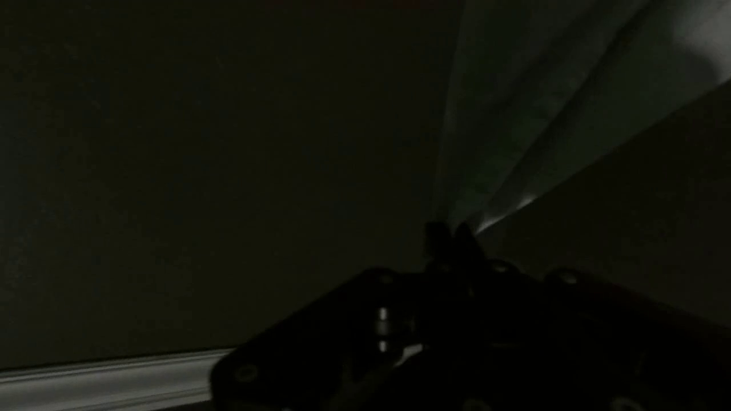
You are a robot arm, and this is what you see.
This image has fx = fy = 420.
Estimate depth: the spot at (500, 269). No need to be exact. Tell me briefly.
Roughly 13 cm from the viewpoint.
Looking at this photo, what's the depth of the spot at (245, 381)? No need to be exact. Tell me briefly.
It's 8 cm away.
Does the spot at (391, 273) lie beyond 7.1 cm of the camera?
yes
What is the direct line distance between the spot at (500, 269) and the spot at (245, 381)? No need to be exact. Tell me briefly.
It comes to 8 cm.
